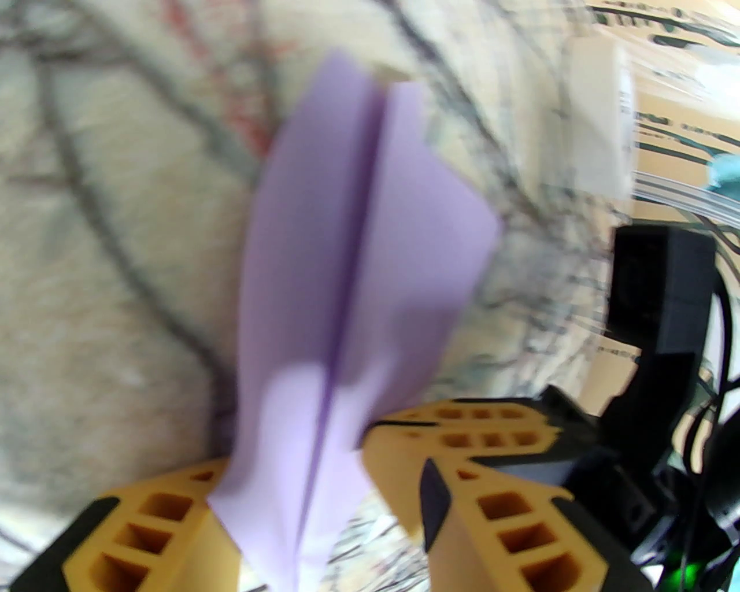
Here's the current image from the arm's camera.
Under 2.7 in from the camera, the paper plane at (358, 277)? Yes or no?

no

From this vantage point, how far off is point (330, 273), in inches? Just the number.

3.7

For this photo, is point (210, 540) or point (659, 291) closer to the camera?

point (210, 540)

